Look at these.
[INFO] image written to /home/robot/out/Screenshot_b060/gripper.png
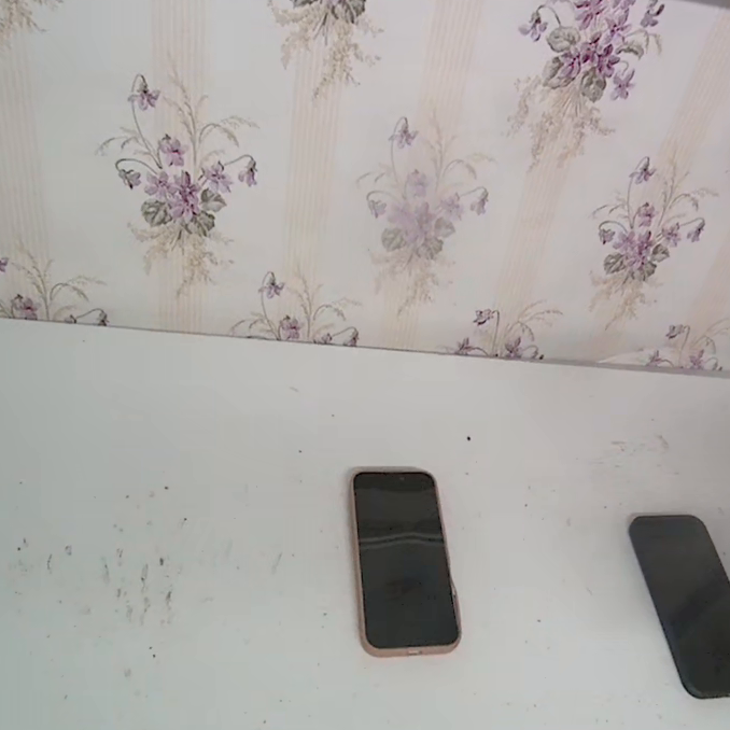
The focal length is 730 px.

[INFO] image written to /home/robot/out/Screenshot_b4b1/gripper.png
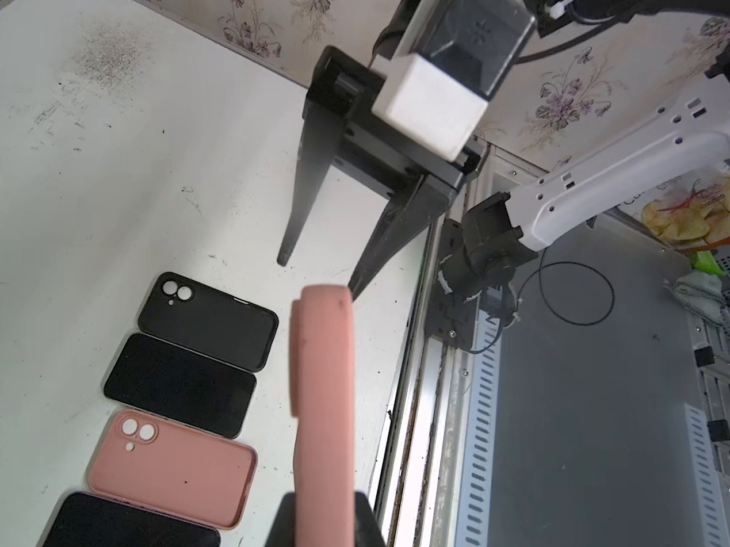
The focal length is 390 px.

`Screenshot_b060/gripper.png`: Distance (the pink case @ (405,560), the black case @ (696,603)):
0.247 m
